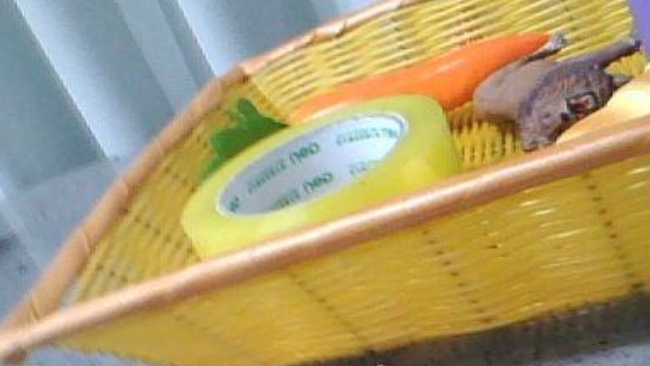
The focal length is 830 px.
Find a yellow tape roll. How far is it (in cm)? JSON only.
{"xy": [336, 164], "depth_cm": 36.8}
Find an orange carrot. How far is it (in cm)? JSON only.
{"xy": [450, 75], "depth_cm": 42.1}
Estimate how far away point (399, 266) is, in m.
0.24
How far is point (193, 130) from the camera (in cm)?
44.8
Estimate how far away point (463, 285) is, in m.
0.25
